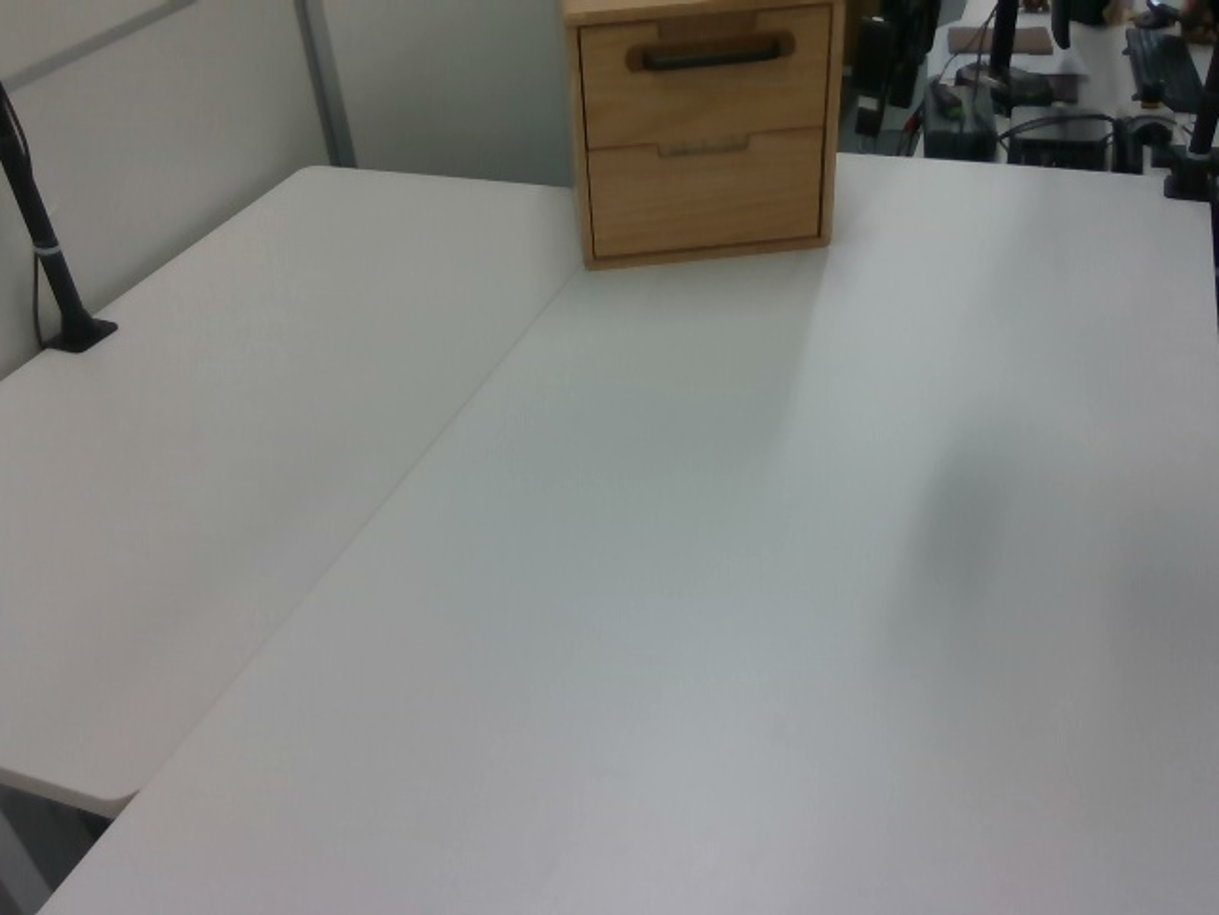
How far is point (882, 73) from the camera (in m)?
0.969
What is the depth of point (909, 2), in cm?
96.9
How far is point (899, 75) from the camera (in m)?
1.071
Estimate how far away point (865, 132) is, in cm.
102.6
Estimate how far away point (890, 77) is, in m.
0.991
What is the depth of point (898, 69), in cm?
99.2
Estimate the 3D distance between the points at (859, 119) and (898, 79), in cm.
9.3
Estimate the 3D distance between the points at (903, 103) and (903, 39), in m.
0.103
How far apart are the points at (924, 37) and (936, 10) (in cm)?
4.1
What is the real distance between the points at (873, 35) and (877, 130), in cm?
9.0
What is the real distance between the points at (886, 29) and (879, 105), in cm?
7.4
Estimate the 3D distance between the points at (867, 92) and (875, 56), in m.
0.032
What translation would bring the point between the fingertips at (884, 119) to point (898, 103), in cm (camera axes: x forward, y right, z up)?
2.7, 1.9, 2.2
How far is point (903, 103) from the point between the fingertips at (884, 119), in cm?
4.0
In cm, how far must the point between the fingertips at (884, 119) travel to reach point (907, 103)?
4.0
